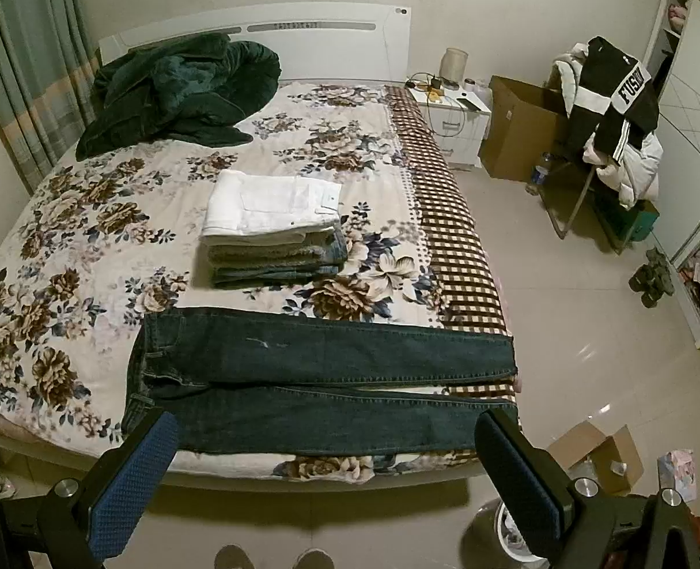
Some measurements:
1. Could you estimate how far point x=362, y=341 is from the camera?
About 32 inches.
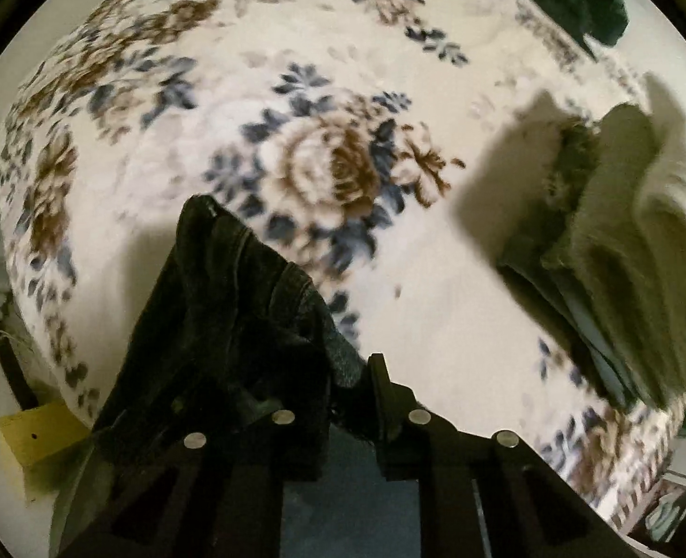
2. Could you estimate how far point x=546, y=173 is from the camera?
About 11 inches.
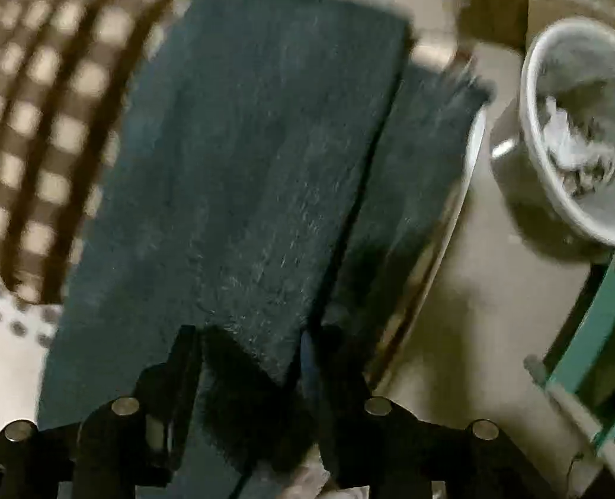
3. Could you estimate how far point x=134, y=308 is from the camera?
About 5 inches.
